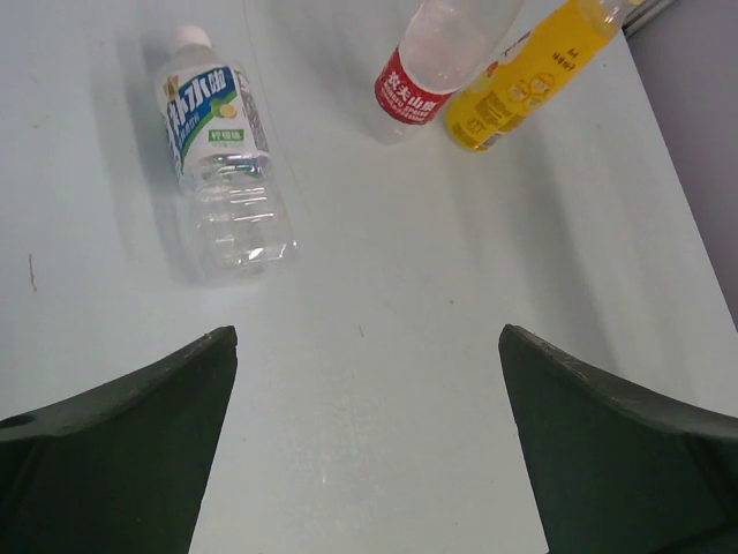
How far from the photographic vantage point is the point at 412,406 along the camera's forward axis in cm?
39.6

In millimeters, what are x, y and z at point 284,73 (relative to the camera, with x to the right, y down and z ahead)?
(-85, -197, 427)

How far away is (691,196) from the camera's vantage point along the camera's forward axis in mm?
776

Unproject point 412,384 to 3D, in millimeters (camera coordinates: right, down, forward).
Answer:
(35, 93, 401)

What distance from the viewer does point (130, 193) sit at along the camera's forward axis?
13.18 inches

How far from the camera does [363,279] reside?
40.7 centimetres

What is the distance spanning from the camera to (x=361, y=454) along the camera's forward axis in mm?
363

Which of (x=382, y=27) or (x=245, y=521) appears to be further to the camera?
(x=382, y=27)

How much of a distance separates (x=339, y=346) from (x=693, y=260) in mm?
603

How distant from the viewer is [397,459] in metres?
0.376

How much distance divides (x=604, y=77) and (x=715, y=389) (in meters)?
0.491

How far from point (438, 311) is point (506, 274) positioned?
105 millimetres

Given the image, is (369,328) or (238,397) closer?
(238,397)

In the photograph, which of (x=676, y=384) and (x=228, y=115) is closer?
(x=228, y=115)

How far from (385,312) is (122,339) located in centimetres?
21.0

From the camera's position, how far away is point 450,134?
1.667ft

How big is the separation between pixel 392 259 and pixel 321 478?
0.199 m

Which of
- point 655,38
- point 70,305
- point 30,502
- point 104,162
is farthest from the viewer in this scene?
point 655,38

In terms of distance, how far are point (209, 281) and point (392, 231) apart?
0.177 m

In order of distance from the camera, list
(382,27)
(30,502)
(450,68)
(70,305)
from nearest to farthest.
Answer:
1. (30,502)
2. (70,305)
3. (450,68)
4. (382,27)

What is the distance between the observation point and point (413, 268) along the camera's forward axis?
1.428ft

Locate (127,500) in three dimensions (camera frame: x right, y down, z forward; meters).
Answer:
(-0.049, 0.043, 0.088)

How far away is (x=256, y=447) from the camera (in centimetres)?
32.8
